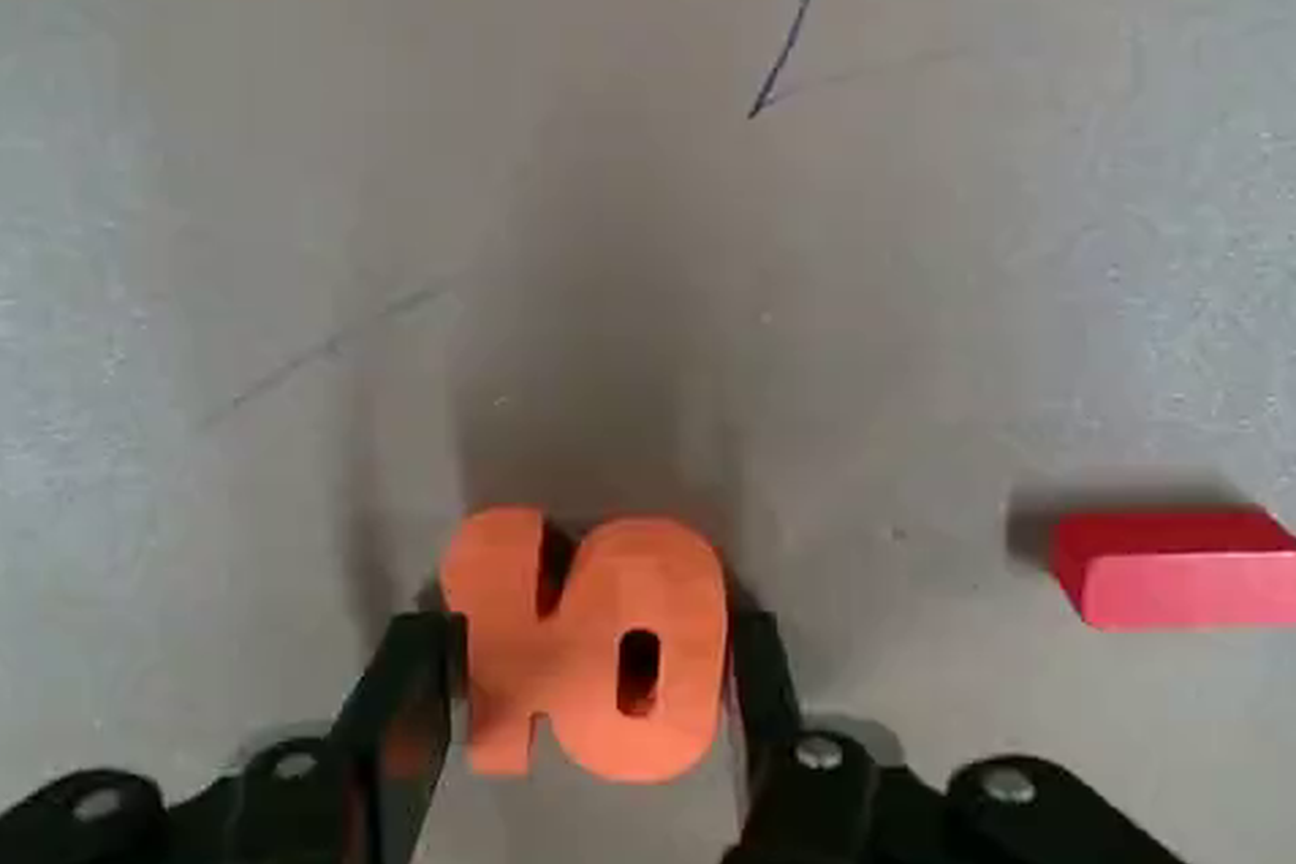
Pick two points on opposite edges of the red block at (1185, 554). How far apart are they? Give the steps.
Actual span ≈ 1.6 cm
Endpoints: (1185, 512), (1185, 628)
Span in pixels = 628 - 512 = 116 px
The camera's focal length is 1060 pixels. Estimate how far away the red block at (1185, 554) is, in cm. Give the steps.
Distance = focal length · actual span / span in pixels = 1060 · 1.6 / 116 = 14.6 cm
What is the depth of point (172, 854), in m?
0.101
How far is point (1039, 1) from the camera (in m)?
0.134
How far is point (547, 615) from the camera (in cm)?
15.1
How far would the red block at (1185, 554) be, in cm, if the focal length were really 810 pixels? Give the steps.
Distance = focal length · actual span / span in pixels = 810 · 1.6 / 116 = 11.2 cm
